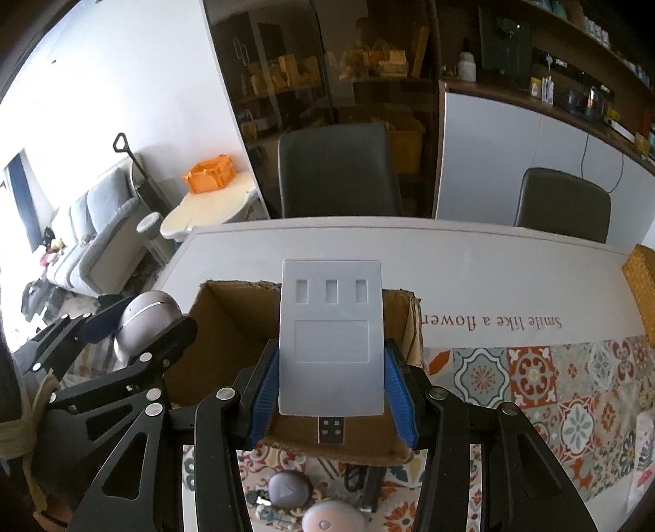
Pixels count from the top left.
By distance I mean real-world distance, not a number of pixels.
distance from the spot at (335, 107) to the spot at (375, 359) ... 105.9 cm.
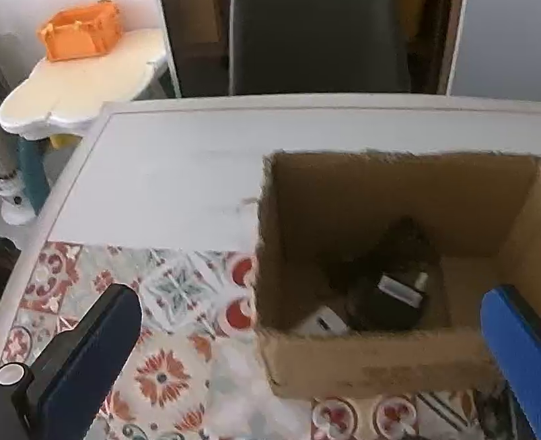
distance from the spot at (220, 274) to the spot at (473, 297) ... 25.9 cm.
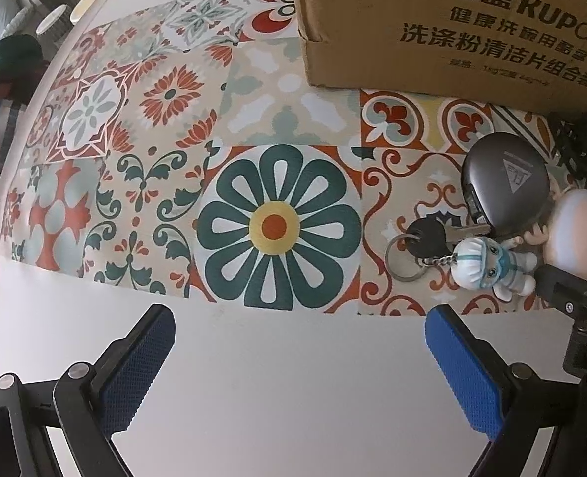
distance from the spot at (384, 277) to the spot at (443, 307) ... 4.9 cm.
